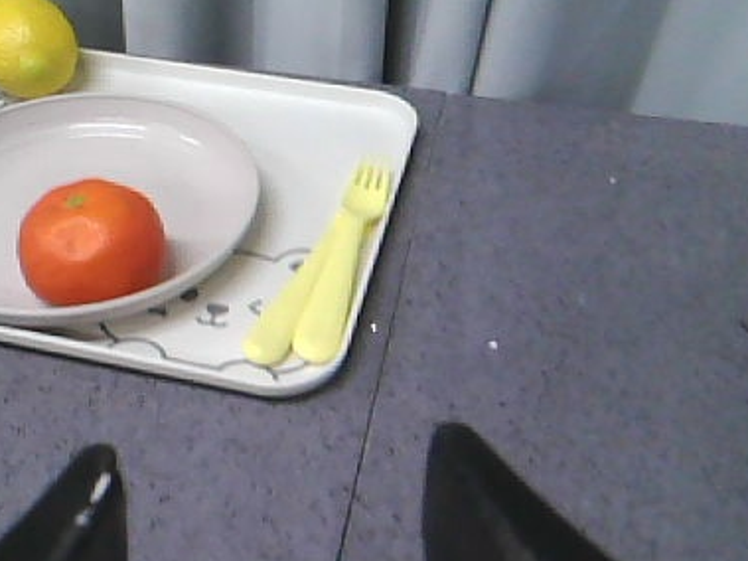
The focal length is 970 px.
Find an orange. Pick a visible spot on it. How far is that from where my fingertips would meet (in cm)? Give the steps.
Where the fingertips would meet: at (290, 508), depth ≈ 11.7 cm
Orange: at (89, 236), depth ≈ 45.0 cm
Ahead = object depth - fingertip depth = 45.0 - 11.7 = 33.3 cm
Right of the fingertips ≈ -8.5 cm
Down from the fingertips ≈ -3.5 cm
Straight-line distance = √(ahead² + right² + down²) = √(33.3² + (-8.5)² + (-3.5)²) = 34.5 cm
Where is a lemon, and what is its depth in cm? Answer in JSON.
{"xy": [20, 38], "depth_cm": 60.3}
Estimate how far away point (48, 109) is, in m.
0.60
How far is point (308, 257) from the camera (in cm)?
50.8
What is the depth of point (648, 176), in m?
0.58
